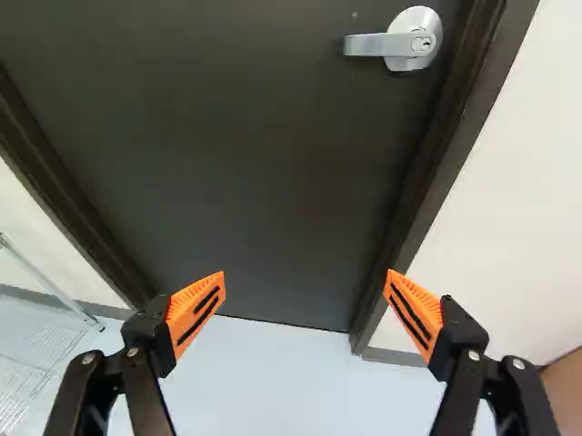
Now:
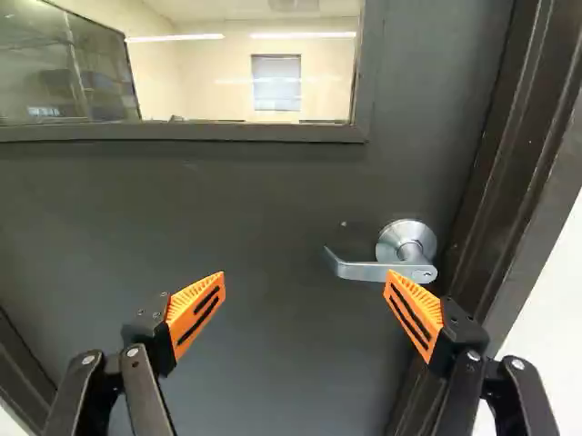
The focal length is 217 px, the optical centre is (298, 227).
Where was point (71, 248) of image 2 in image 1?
[113, 54]
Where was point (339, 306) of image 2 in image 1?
[349, 117]
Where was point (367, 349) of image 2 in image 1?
[369, 168]
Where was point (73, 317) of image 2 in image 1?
[120, 138]
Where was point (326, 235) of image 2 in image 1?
[344, 26]
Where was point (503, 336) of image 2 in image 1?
[489, 111]
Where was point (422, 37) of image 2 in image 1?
out of view
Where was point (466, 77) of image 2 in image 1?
out of view
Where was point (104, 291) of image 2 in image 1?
[144, 104]
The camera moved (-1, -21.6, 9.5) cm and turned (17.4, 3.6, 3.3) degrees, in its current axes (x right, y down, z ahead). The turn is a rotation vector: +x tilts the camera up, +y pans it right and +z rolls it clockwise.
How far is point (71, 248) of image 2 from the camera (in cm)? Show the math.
Match in image 1: (113, 54)
Lens distortion: too large to triangulate
Depth ≈ 36.5 cm
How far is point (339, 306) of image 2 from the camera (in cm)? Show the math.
Match in image 1: (349, 117)
Lens distortion: small
With the camera's turn undone = (349, 117) rotated by (-17.4, -3.6, -3.3) degrees = (327, 189)
Parallax in y = 189 - 306 = -117 px
Pixels from centre = 189 - 227 = -38 px
Depth = (focal length * move down - pixels from centre * move ahead) / parallax = (217 * (-21.6) - (-38) * 9.5) / (-117) = (-4687.2 - (-361)) / (-117) = -4326.2 / (-117) = 37.0 cm
